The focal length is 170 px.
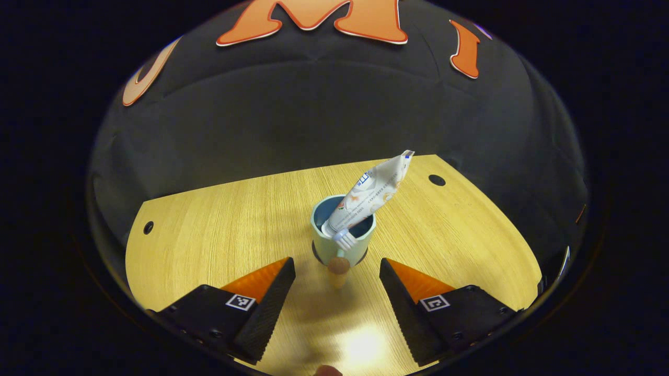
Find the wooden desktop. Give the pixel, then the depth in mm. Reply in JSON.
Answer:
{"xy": [219, 230], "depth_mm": 249}

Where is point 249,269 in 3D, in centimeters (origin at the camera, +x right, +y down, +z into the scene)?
(-12.5, 13.3, 19.9)

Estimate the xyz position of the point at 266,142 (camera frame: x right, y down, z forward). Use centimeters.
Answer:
(-13.0, -10.6, 29.4)

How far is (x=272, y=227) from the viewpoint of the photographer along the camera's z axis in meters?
0.26

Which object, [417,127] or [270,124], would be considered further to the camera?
[417,127]

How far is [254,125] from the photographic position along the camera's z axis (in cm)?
25.8

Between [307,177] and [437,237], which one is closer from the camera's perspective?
[437,237]

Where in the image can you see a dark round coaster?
(315, 254)

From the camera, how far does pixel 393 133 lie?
1.141ft

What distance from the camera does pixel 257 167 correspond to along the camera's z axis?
336mm

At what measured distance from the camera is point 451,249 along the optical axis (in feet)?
0.72

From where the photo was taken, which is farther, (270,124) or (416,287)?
(270,124)

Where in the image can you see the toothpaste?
(373, 193)

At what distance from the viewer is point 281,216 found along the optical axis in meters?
0.28

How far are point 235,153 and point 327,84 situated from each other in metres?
0.23

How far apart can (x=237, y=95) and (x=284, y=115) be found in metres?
0.10

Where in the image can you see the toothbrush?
(344, 239)

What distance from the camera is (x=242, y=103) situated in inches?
8.46

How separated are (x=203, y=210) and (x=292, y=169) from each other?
23.3cm

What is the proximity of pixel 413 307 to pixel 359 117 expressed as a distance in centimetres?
33.3

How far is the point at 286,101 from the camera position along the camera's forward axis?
0.778 ft
